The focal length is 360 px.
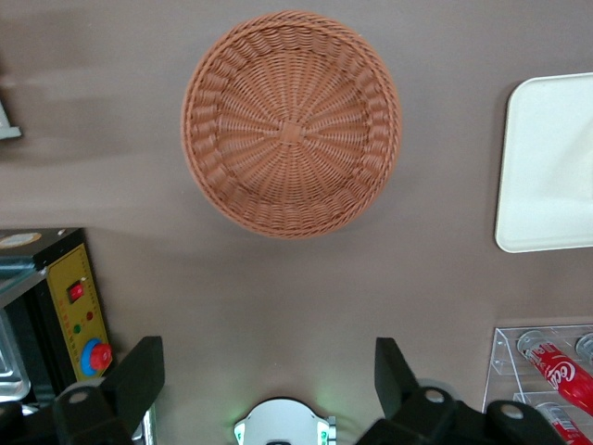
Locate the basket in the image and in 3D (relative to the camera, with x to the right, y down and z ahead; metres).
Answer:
(292,124), at (-0.010, -0.148, 0.517)

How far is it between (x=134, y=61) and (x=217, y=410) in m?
0.635

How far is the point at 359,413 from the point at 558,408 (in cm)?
34.3

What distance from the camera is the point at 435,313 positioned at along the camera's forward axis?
634mm

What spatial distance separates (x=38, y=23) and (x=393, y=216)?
22.57 inches

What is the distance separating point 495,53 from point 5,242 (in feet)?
2.458

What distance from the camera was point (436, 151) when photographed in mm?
541

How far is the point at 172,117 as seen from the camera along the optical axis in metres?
0.525

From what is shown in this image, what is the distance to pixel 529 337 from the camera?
0.636m

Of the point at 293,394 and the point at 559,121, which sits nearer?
the point at 559,121

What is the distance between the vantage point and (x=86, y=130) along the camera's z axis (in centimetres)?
53.2

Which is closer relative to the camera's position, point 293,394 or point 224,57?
point 224,57

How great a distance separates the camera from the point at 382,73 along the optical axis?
44.8 cm

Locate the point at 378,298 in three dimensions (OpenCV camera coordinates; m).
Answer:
(0.138, 0.124, 0.624)

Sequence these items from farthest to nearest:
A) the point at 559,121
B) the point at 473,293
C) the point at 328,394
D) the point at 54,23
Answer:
1. the point at 328,394
2. the point at 473,293
3. the point at 559,121
4. the point at 54,23

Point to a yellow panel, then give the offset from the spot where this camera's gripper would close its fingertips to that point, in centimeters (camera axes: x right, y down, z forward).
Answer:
(74, 306), offset (-33.3, 6.9, 38.5)

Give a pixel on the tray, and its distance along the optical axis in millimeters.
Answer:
(547, 167), 545 millimeters

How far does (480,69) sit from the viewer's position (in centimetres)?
50.2

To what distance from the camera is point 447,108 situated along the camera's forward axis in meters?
0.520

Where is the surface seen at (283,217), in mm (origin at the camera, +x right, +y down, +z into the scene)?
(-23, -15, 541)
